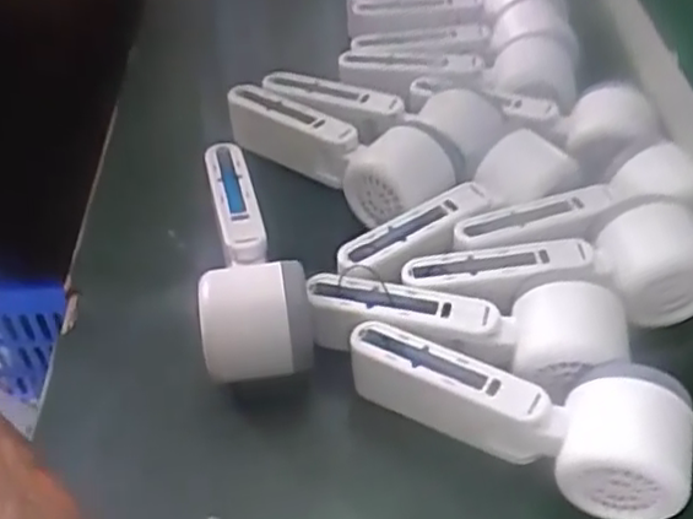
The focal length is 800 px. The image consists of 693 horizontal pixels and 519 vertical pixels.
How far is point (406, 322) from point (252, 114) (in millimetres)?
204

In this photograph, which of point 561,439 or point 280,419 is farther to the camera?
point 280,419

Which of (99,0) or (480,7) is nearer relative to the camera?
(99,0)

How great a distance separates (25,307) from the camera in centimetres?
86.7

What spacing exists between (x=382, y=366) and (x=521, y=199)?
135 mm

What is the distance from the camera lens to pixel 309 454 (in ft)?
1.314

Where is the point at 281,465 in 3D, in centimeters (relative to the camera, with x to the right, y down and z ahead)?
(-3.2, 10.3, 39.7)

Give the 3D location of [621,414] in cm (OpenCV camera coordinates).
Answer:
(12.3, 6.9, 35.3)

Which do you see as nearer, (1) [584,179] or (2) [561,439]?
(2) [561,439]

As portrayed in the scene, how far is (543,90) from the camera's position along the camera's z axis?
21.15 inches

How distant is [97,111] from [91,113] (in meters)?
0.012

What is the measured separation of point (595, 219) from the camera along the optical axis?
1.464 feet

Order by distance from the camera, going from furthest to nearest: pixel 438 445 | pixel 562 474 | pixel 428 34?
pixel 428 34
pixel 438 445
pixel 562 474

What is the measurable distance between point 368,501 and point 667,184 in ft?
0.830

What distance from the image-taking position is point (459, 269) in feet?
1.413

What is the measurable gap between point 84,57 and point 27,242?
34.9cm

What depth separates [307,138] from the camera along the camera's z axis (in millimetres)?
509

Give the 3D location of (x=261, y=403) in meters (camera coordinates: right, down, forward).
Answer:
(-0.044, 0.075, 0.418)

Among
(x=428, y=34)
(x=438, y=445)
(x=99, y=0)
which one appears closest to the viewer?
(x=438, y=445)

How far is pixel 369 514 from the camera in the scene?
0.375 metres

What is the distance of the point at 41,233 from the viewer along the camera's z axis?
0.839 m

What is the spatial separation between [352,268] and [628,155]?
0.595 feet

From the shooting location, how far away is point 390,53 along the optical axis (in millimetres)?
562
